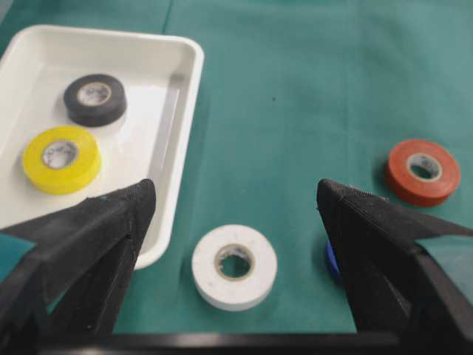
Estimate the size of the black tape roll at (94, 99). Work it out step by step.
Physical size ≈ 6.4 cm
Edges: (66, 107), (124, 93)
Size in pixels = sqrt((124 - 66)^2 + (107 - 93)^2) = 60 px
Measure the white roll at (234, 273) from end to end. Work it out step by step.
Physical size ≈ 7.9 cm
Edges: (234, 225), (234, 310)
Size in pixels = 310 - 225 = 85 px
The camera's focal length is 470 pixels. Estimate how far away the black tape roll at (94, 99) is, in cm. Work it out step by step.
Depth = focal length * physical size / size in pixels = 470 * 6.4 / 60 = 50.1 cm
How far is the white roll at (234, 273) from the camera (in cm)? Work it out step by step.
Depth = focal length * physical size / size in pixels = 470 * 7.9 / 85 = 43.7 cm
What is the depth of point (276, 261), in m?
0.42
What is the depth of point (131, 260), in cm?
14.6
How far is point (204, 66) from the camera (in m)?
0.58
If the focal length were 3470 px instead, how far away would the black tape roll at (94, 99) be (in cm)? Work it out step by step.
Depth = focal length * physical size / size in pixels = 3470 * 6.4 / 60 = 370.1 cm
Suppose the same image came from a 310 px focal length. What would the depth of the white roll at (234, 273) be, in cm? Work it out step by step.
Depth = focal length * physical size / size in pixels = 310 * 7.9 / 85 = 28.8 cm
